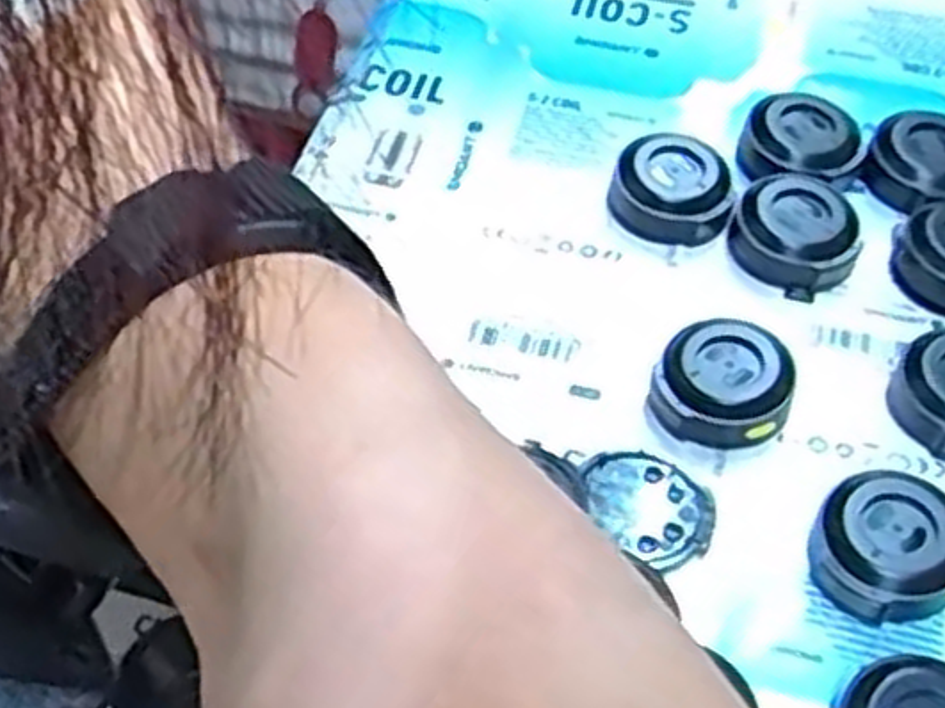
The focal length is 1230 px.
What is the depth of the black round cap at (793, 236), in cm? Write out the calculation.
Edges: (727, 236), (860, 236)
Real size ≈ 3.3 cm
Apparent size = 860 − 727 = 133 px
Depth = focal length × real size ÷ apparent size = 1230 × 3.3 ÷ 133 = 30.5 cm
